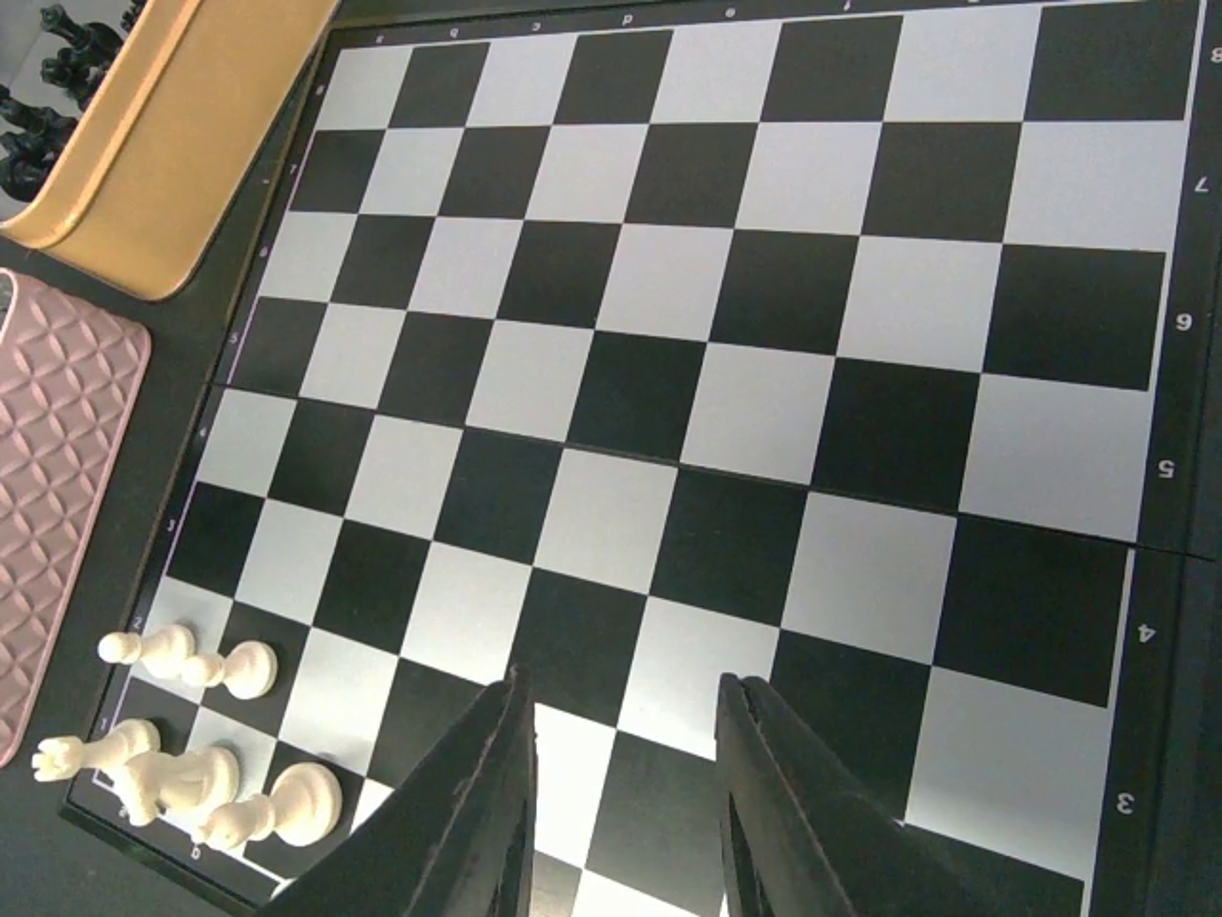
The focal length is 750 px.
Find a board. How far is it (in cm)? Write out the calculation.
Position in the image: (680, 344)
Edge pixels: (188, 455), (1192, 461)
Span in the image = sqrt((1192 - 188)**2 + (461 - 455)**2) = 1004 px
True span ~ 27.0 cm
Distance from the camera = focal length * true span / span in the image = 750 * 27.0 / 1004 = 20.2 cm
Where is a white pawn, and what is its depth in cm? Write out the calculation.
Position in the image: (302, 807)
Edge pixels: (224, 849), (339, 784)
Span in the image = sqrt((339 - 224)**2 + (849 - 784)**2) = 132 px
True span ~ 3.0 cm
Distance from the camera = focal length * true span / span in the image = 750 * 3.0 / 132 = 17.0 cm
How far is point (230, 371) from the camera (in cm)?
24.6
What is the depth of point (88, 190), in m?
0.246
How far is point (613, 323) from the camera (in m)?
0.199
